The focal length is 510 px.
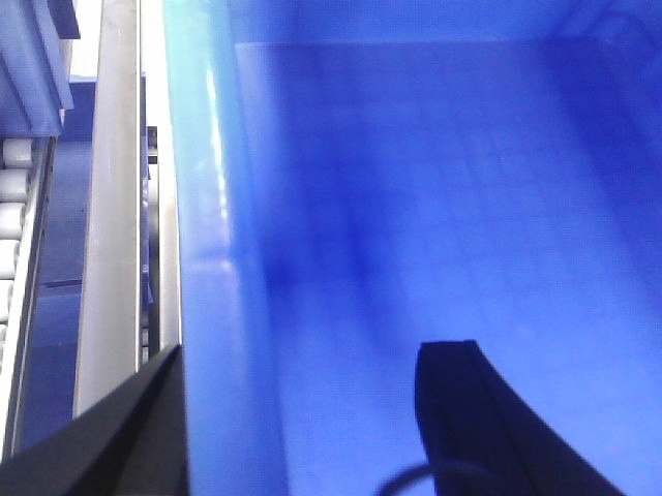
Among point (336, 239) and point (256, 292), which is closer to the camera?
point (256, 292)

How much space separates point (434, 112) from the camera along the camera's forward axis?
320mm

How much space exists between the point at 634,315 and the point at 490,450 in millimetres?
254

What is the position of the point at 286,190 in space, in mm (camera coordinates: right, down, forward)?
(-19, -20, 290)

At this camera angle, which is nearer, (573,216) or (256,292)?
(256,292)

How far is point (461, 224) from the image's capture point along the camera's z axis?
0.960 ft

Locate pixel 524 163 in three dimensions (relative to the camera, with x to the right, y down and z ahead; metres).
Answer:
(0.126, -0.037, 0.314)

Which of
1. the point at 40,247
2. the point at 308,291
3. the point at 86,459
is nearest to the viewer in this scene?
the point at 86,459

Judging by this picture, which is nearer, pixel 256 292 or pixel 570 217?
pixel 256 292

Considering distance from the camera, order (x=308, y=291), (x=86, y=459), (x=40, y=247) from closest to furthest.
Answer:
1. (x=86, y=459)
2. (x=308, y=291)
3. (x=40, y=247)

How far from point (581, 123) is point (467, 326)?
16.2cm

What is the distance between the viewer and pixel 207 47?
115 millimetres

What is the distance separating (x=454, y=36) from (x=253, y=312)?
306mm

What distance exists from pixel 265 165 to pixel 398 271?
0.319 feet

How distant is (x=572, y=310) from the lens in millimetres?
280

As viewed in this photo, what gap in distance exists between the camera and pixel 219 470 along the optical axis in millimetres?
76

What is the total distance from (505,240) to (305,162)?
0.123 meters

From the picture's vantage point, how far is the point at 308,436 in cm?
24.8

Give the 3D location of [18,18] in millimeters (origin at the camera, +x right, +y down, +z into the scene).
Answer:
(-186, -128, 317)

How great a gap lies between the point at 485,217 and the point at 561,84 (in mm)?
120

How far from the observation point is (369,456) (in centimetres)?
24.5

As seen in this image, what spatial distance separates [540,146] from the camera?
319 millimetres

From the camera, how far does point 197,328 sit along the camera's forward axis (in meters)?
0.091
